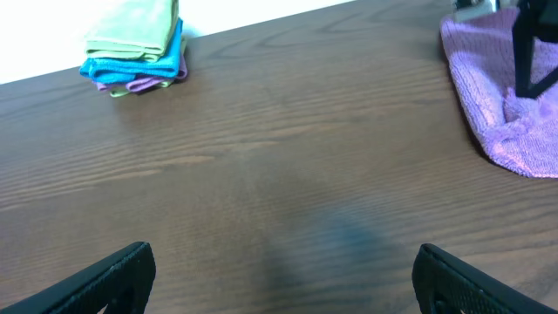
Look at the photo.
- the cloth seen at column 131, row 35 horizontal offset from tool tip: 204 millimetres left.
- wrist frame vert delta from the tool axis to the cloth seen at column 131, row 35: 53 millimetres up.
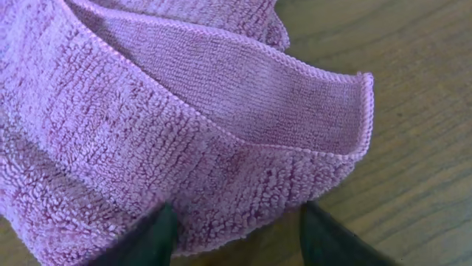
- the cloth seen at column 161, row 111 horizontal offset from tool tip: 31 millimetres left.
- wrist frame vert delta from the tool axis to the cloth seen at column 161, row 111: 37 millimetres up.
